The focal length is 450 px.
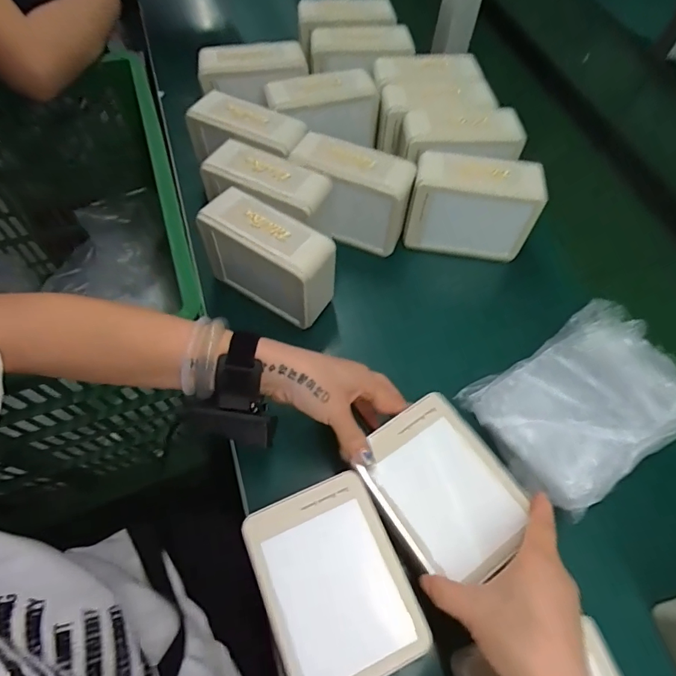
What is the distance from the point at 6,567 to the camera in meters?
0.30

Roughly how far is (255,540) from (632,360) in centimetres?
37.1

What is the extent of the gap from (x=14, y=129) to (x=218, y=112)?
1.284 ft

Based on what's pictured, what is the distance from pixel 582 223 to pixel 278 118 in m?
0.40

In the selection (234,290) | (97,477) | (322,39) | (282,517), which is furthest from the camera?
(97,477)

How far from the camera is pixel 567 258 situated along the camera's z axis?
1.780 ft

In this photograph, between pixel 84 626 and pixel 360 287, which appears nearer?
pixel 84 626

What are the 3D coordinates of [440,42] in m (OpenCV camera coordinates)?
(0.141, -0.406, 0.614)

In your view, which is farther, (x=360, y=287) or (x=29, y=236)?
(x=29, y=236)

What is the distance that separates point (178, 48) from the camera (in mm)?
999

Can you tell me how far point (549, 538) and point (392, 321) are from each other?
28.5cm

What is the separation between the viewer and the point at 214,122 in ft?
1.72

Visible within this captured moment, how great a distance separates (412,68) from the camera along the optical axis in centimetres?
56.3

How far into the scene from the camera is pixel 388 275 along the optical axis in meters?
0.55

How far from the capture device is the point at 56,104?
67.9 cm

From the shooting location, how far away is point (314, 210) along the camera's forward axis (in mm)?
474

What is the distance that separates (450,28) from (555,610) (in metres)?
0.66

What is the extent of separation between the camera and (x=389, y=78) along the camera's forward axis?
1.803 ft

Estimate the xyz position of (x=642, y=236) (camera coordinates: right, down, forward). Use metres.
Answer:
(0.441, -0.147, 0.651)

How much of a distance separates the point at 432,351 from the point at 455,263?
11.2cm

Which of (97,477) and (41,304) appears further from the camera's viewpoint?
(97,477)

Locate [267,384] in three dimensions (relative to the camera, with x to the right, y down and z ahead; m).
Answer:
(-0.056, 0.037, 0.360)

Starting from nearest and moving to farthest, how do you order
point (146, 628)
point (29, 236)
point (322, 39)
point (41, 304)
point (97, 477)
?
1. point (41, 304)
2. point (146, 628)
3. point (322, 39)
4. point (97, 477)
5. point (29, 236)
